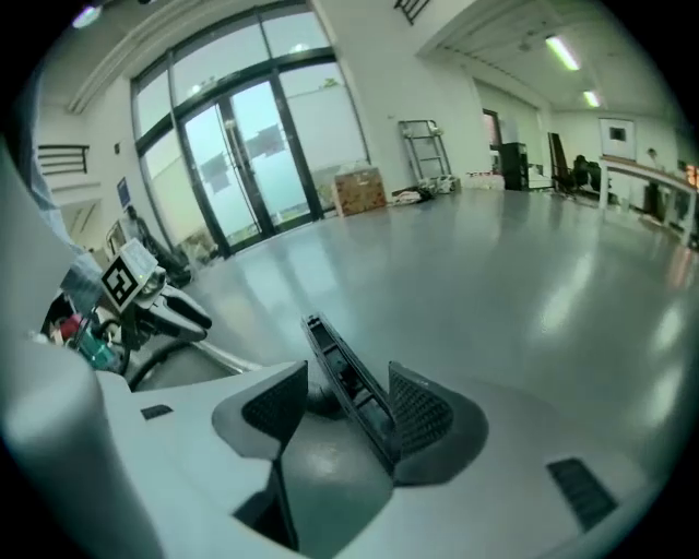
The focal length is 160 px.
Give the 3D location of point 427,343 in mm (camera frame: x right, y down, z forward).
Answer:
(131, 101, 247)

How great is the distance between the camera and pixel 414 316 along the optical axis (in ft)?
1.013

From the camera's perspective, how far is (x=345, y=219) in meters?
1.694

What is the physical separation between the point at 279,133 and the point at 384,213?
189.3cm

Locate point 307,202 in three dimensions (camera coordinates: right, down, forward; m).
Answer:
(-0.577, -1.138, 2.194)

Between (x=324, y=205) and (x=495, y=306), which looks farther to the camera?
(x=324, y=205)

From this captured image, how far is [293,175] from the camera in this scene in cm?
200.2

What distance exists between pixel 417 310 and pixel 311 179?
2357mm

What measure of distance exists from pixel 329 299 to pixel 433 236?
0.512 meters

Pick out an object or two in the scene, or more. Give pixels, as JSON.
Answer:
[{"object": "nozzle", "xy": [343, 376]}]

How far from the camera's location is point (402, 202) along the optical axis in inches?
63.66

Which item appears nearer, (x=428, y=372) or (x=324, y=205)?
(x=428, y=372)

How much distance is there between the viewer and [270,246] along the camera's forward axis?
5.409 ft

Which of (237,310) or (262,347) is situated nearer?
(262,347)

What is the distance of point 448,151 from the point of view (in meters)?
1.854

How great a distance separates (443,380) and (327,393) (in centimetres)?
16.8

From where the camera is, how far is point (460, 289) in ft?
1.069

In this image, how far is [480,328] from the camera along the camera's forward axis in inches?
9.10
